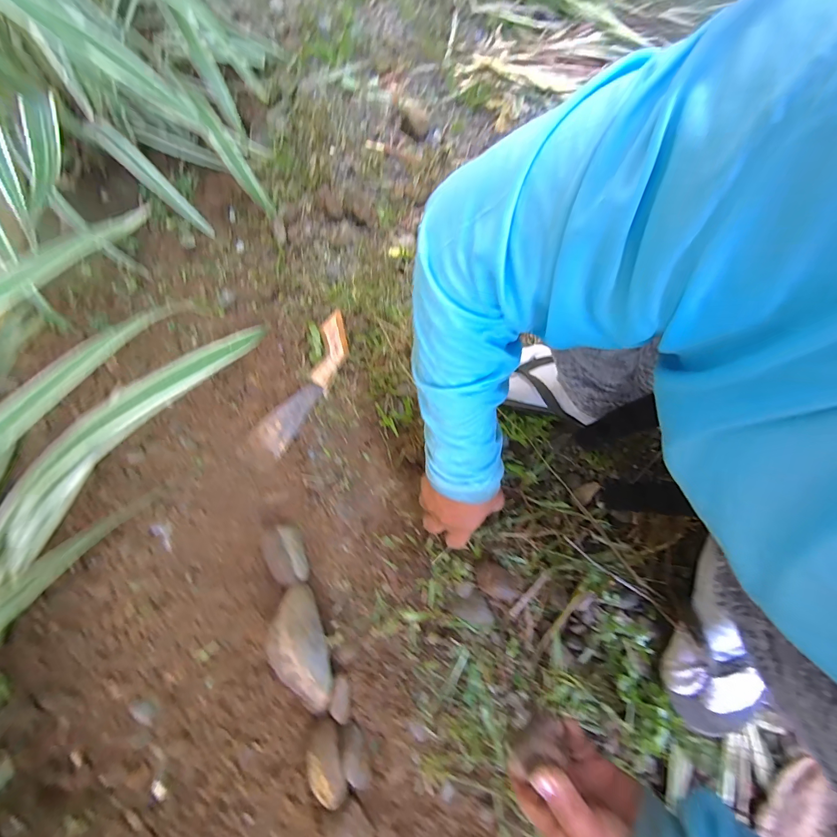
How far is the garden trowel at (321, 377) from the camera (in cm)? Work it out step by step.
Opposite edges: (343, 318), (256, 451)
Actual span ~ 25.5 cm
Span in the image = sqrt((343 - 256)**2 + (451 - 318)**2) = 159 px
Focal length ~ 360 px
Distance from the camera = focal length * actual span / span in the image = 360 * 25.5 / 159 = 57.7 cm
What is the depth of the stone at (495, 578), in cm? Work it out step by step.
Opposite edges: (475, 566), (518, 598)
Actual span ~ 6.9 cm
Span in the image = sqrt((518 - 475)**2 + (598 - 566)**2) = 54 px
Distance from the camera = focal length * actual span / span in the image = 360 * 6.9 / 54 = 46.0 cm
